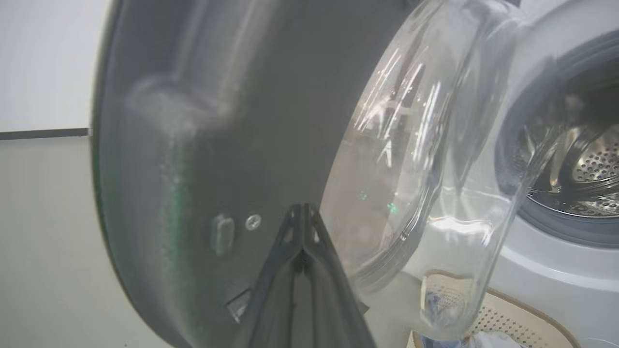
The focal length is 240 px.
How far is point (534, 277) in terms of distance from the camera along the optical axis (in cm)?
43.7

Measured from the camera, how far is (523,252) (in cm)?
43.5

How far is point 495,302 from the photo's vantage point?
1.542 feet

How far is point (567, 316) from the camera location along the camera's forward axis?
0.419 metres

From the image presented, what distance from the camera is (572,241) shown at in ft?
1.295

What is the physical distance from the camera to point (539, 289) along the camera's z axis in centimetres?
43.9
